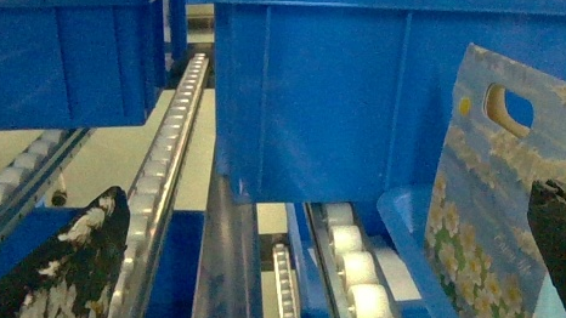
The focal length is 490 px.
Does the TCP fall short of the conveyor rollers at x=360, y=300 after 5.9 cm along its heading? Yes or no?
yes
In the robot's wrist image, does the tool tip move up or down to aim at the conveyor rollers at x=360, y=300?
down
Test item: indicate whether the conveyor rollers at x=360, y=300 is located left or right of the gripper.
right
